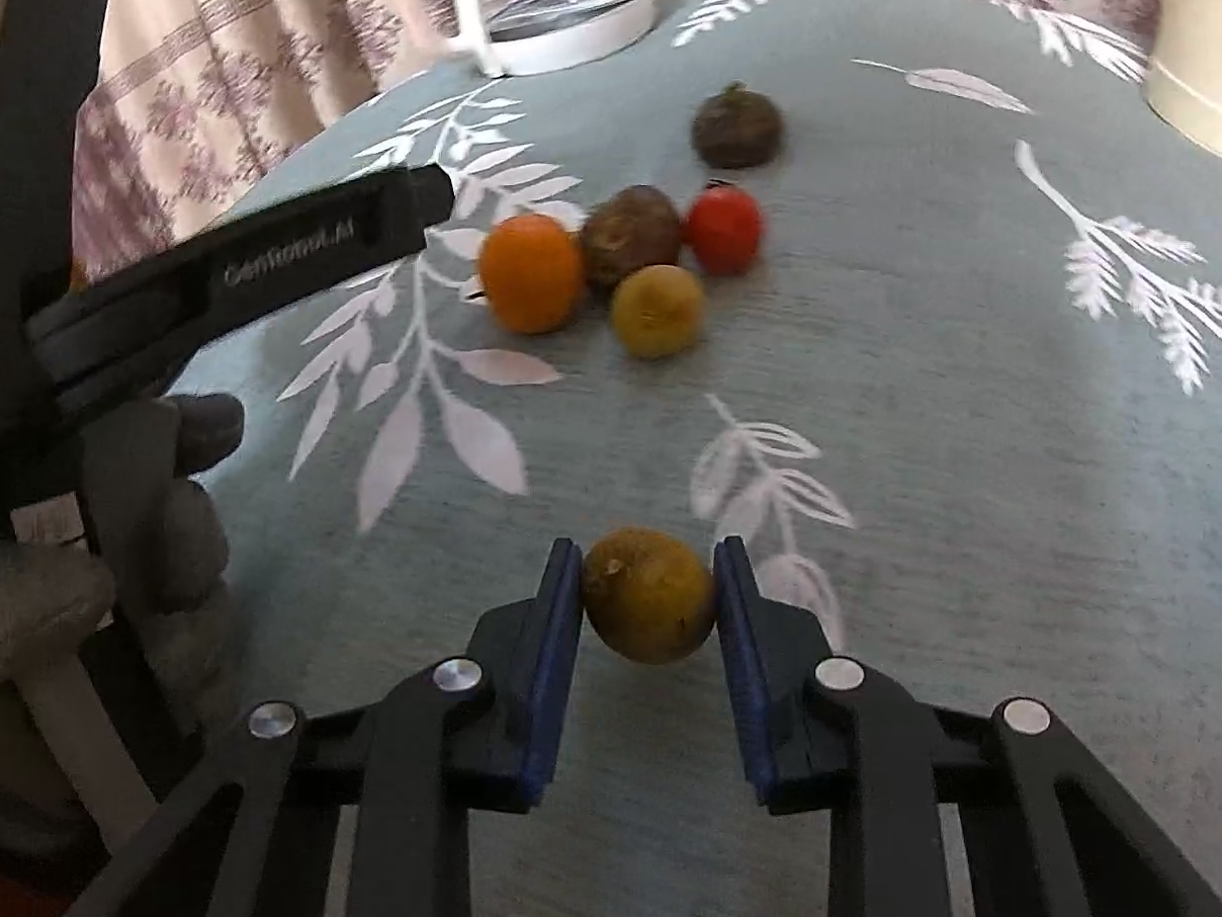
Looking at the red tomato, how wide is it? Reply in plain English.
Answer:
I'd say 26 millimeters.
Could you tell me the width of the yellowish fruit at <657, 310>? Reply in plain English.
Answer:
I'd estimate 28 millimeters.
Which is further off, the yellow-brown fruit at <649, 596> or the dark brown fruit at <737, 128>? Reply in plain English.
Answer:
The dark brown fruit is deeper.
